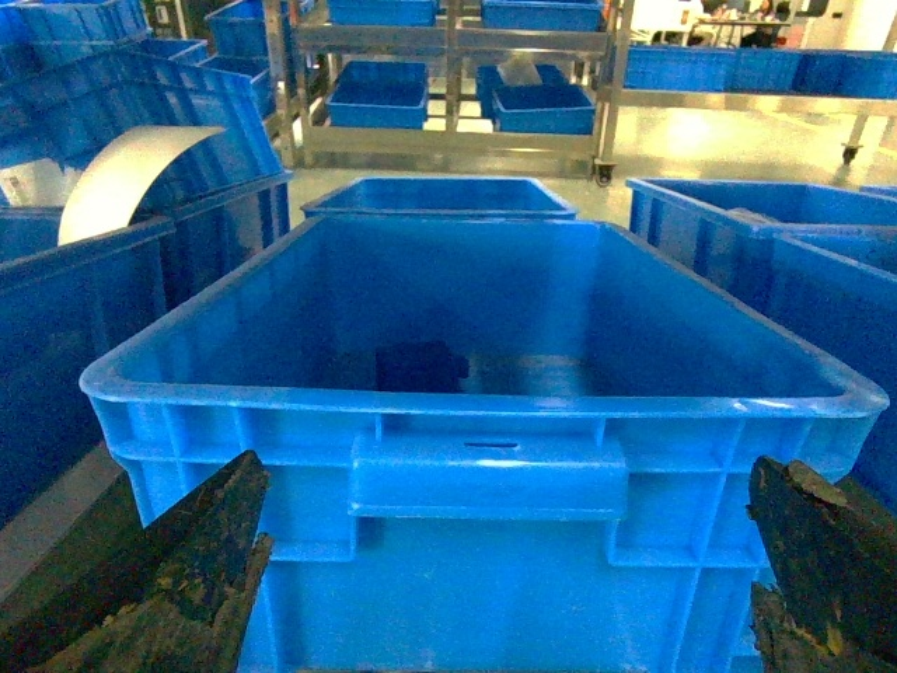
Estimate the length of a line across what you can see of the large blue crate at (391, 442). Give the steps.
True size ≈ 29.3 cm
Opposite edges: (107, 442), (859, 444)
Size in pixels = √((859 - 107)² + (444 - 442)²) = 752 px
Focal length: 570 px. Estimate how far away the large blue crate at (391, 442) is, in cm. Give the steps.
Distance = focal length × true size / size in pixels = 570 × 29.3 / 752 = 22.2 cm
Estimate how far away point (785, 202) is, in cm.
101.0
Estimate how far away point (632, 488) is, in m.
0.225
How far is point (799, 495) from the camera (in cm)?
8.6
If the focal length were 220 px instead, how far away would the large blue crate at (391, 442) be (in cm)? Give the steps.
Distance = focal length × true size / size in pixels = 220 × 29.3 / 752 = 8.6 cm
